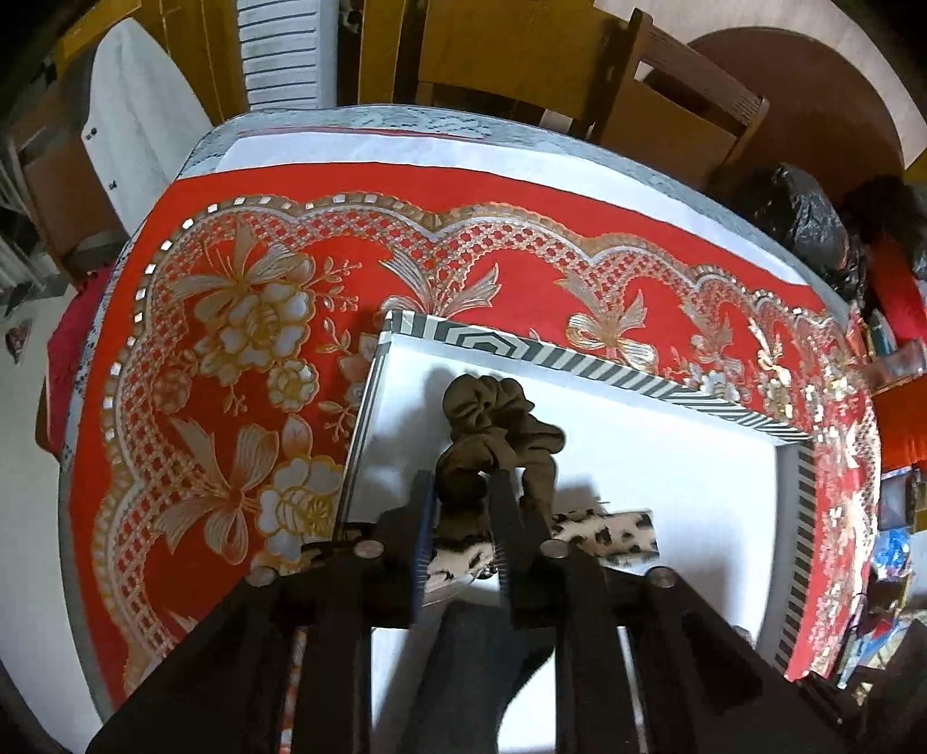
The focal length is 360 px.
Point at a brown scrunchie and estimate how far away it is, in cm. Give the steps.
Pixel: (493, 428)
Opposite edges: (449, 447), (551, 456)
Size in pixels = sqrt((551 - 449)^2 + (456 - 447)^2) = 102 px
Actual size: about 4.4 cm
Distance = focal length * actual size / size in pixels = 360 * 4.4 / 102 = 15.5 cm
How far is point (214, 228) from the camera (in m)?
0.174
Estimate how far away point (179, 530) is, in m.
0.123
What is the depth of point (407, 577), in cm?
7.2
